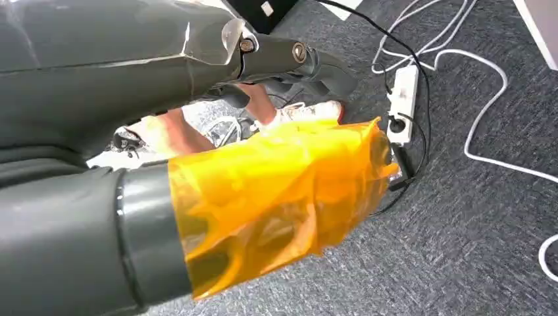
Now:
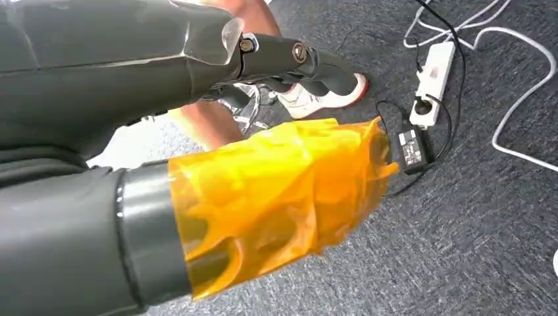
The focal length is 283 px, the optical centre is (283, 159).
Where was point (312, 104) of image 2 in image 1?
hidden
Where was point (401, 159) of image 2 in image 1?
hidden
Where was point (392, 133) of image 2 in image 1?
hidden
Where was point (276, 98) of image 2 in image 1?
[257, 130]
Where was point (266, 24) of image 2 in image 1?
hidden
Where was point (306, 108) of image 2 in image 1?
hidden
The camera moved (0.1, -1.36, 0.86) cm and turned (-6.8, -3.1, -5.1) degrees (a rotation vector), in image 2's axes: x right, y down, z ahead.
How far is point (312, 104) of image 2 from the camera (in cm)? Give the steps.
Same point in image 1: hidden, so can't triangulate
Depth by eye ≈ 82.7 cm
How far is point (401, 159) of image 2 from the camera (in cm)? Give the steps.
Same point in image 1: hidden, so can't triangulate
Depth by eye ≈ 61.1 cm
